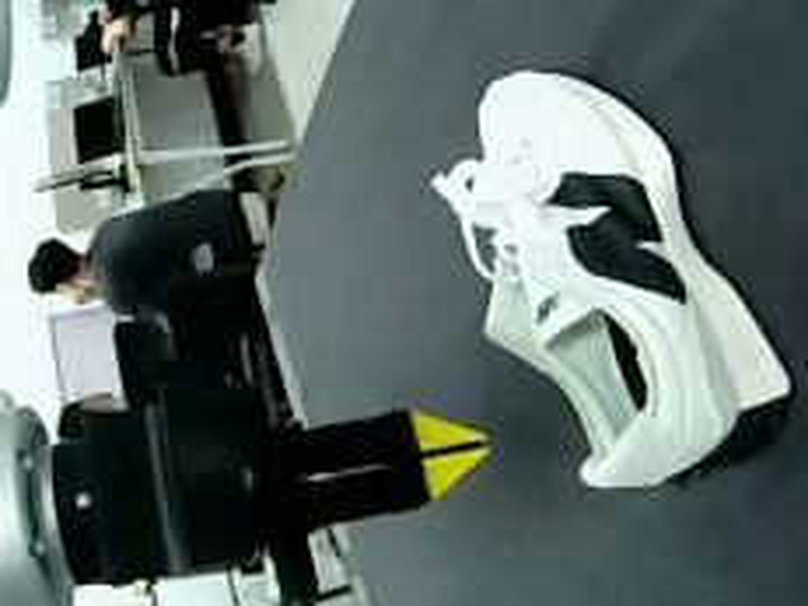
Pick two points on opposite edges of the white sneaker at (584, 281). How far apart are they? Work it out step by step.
Real size ≈ 13.1 cm
Edge pixels: (487, 334), (685, 228)
Apparent size = √((685 - 487)² + (334 - 228)²) = 225 px
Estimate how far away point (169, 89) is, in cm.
396.5
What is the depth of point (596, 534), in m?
0.563
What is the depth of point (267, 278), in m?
1.255
